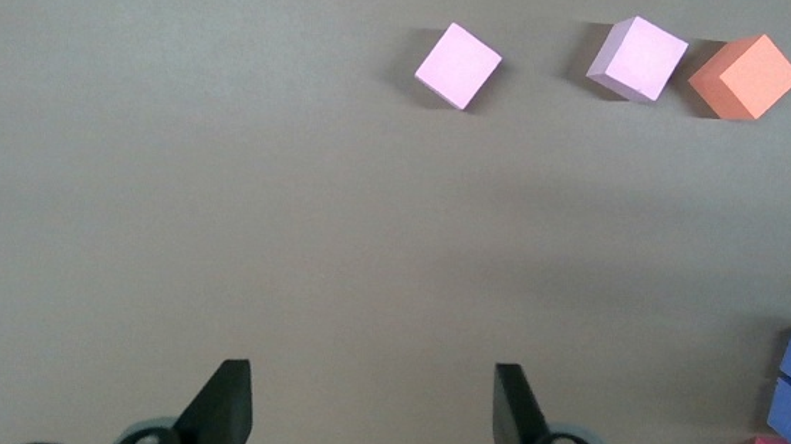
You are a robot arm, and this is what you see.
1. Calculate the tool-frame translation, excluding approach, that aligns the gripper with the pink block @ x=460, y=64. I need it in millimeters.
Move the gripper 63 millimeters to the right and 156 millimeters up.
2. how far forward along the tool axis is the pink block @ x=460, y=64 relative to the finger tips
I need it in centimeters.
Approximately 38.9 centimeters.
